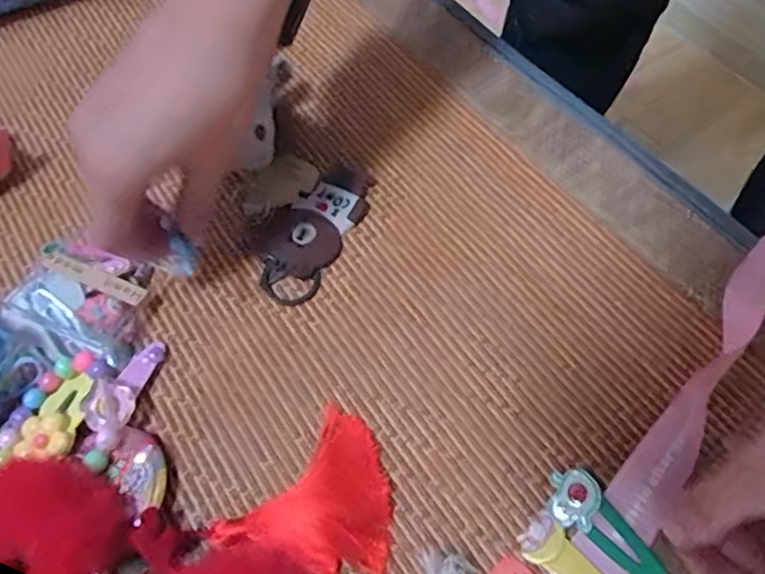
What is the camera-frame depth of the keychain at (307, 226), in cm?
35.1
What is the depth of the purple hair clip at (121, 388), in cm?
30.0
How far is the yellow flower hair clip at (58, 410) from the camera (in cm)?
29.0
